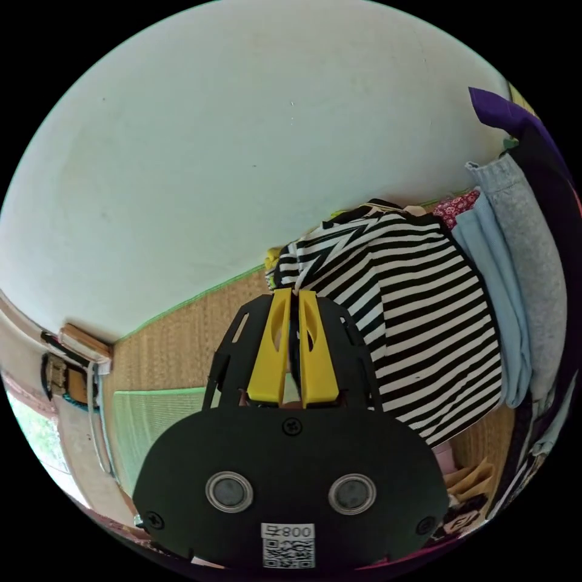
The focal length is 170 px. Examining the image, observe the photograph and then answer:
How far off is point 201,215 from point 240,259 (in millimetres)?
156

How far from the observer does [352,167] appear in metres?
0.251

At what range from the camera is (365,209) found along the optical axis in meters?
0.271

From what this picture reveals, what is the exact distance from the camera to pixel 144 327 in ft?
1.874

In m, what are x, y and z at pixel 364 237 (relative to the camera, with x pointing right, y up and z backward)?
(0.095, 0.078, -0.208)

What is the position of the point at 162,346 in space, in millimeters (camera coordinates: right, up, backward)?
(-458, -178, -476)

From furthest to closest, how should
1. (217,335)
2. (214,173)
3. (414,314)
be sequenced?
(217,335), (214,173), (414,314)

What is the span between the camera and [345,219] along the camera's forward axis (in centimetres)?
27.7

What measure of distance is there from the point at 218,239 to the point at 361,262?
11.78 inches

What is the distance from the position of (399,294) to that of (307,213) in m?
0.248

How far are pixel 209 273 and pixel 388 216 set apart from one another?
0.435 metres

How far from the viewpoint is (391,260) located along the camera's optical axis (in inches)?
7.78

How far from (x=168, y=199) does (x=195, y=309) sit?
34.0cm

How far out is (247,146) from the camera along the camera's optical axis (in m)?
0.187

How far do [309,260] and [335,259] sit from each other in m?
0.035

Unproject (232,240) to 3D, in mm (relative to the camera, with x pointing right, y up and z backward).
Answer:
(-136, 123, -355)

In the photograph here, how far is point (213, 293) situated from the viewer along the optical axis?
18.47 inches

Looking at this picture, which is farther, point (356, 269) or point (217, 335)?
point (217, 335)

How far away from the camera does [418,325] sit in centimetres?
17.1

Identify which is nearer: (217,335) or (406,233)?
(406,233)

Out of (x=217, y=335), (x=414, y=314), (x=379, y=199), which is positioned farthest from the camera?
(x=217, y=335)

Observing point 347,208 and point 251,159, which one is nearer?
point 251,159

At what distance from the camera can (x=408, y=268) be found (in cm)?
19.5
